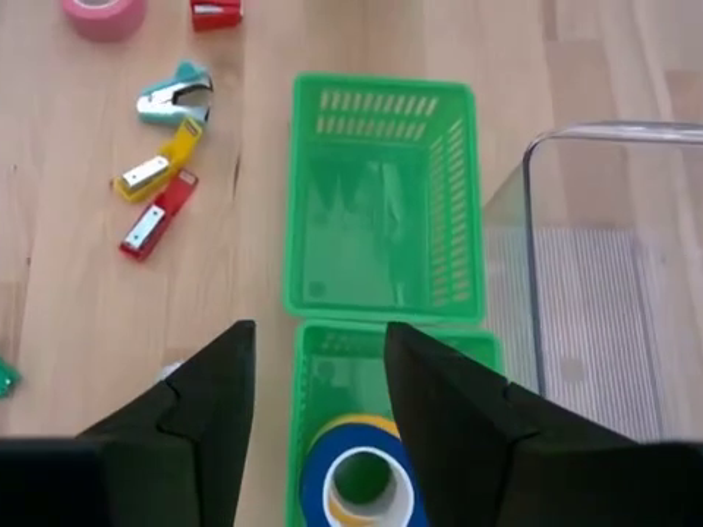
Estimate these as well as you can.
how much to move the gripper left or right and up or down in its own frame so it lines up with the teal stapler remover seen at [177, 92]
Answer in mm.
You'd move 86 mm left and 51 mm up.
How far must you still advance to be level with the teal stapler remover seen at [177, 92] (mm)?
264 mm ahead.
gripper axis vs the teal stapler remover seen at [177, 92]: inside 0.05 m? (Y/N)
N
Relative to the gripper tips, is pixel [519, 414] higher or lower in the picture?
Pixel [519, 414] is lower in the picture.
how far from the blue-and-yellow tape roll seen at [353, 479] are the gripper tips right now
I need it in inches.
I'd put it at 7.5 in.
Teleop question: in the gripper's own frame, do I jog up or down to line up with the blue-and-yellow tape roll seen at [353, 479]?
It's down in the gripper's frame.
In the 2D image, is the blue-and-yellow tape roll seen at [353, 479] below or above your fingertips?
In the 2D image, the blue-and-yellow tape roll seen at [353, 479] is below the fingertips.
